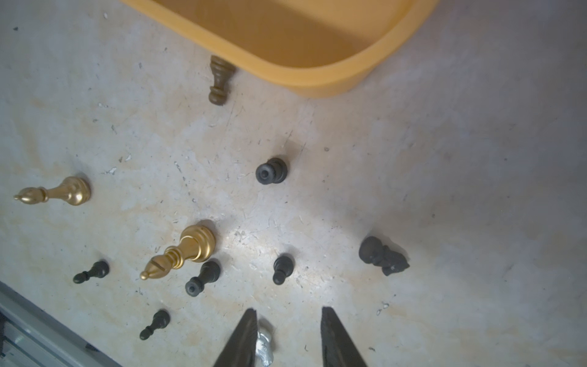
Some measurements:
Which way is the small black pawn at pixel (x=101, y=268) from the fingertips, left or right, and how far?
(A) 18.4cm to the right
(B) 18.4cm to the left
B

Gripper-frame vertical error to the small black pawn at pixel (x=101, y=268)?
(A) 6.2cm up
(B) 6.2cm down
B

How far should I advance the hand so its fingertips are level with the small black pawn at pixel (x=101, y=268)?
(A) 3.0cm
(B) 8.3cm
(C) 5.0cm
B

